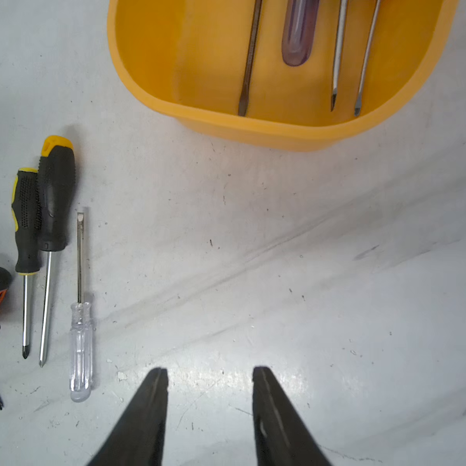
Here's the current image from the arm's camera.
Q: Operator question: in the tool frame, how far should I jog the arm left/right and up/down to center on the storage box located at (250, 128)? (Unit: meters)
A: Right by 0.019 m, then up by 0.073 m.
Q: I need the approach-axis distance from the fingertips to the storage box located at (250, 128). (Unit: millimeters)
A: 75 mm.
